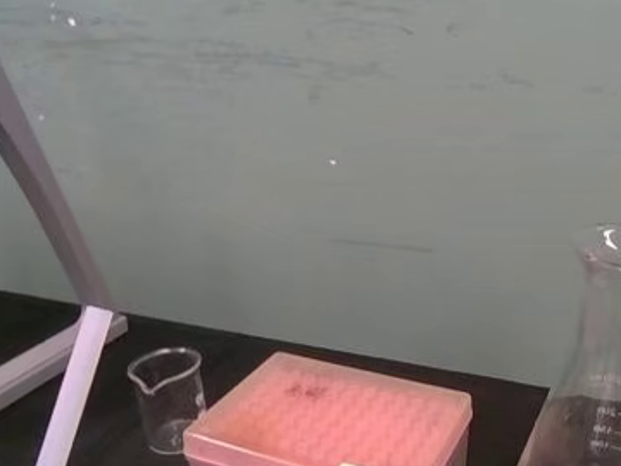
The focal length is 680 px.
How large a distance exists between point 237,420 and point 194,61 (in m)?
0.531

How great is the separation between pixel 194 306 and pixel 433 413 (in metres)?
0.626

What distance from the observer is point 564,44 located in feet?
1.921

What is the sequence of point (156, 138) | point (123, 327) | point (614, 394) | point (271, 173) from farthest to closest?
1. point (156, 138)
2. point (271, 173)
3. point (123, 327)
4. point (614, 394)

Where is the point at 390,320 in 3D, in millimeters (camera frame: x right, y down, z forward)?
(92, 100, 774)

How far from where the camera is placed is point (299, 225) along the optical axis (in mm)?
787

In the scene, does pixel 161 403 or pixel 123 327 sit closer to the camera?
pixel 161 403

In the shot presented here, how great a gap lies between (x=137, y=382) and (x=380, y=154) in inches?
15.86

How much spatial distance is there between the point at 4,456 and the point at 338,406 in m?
0.206

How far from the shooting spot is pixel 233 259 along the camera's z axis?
851 millimetres

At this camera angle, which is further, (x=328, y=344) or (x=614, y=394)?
(x=328, y=344)

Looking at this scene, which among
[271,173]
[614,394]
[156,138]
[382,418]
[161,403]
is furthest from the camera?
[156,138]

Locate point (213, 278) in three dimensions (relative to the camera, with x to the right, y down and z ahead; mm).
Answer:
(-120, 59, 878)

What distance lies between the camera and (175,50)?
78.1 cm

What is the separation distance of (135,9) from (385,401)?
597 millimetres

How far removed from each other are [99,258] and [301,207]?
0.330 m

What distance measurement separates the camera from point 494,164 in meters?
0.652

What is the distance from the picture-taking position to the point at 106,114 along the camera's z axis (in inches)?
33.87

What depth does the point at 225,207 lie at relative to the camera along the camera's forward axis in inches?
32.57

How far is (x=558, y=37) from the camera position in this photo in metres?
0.587

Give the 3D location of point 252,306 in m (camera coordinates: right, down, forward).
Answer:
(-0.071, 0.093, 0.865)

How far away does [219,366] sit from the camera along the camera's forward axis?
0.479m

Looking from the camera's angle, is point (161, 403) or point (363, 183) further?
point (363, 183)
